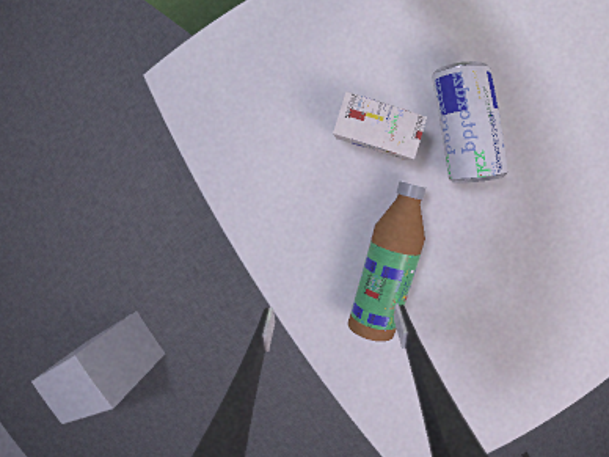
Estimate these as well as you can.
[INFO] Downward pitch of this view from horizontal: 77 deg
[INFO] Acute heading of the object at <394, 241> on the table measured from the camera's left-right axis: 77 deg
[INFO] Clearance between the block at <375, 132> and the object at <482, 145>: 2.2 cm
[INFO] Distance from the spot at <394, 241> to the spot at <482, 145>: 13.0 cm
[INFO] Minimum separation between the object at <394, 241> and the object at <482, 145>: 2.7 cm
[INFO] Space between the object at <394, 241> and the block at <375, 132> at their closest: 2.4 cm
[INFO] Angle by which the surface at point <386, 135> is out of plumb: 90 deg
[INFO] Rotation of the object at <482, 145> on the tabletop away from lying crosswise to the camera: 80 deg
